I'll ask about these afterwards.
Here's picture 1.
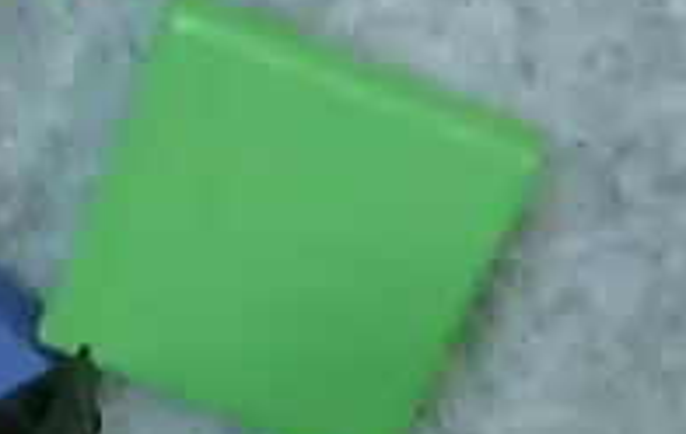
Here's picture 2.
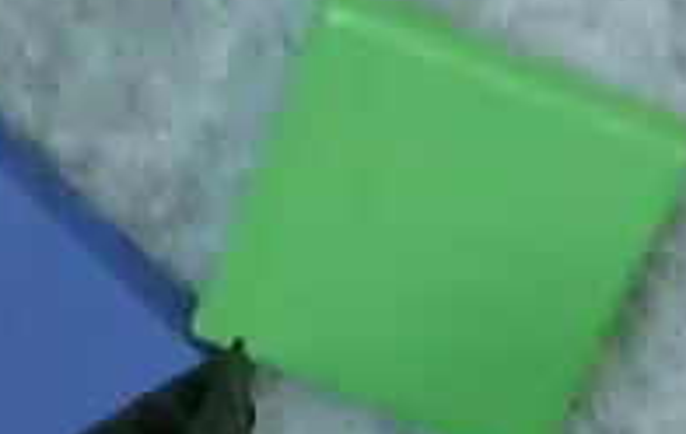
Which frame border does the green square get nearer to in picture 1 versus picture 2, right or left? Left
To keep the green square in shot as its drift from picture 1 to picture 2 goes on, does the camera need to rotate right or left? Right
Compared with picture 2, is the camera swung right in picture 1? Yes
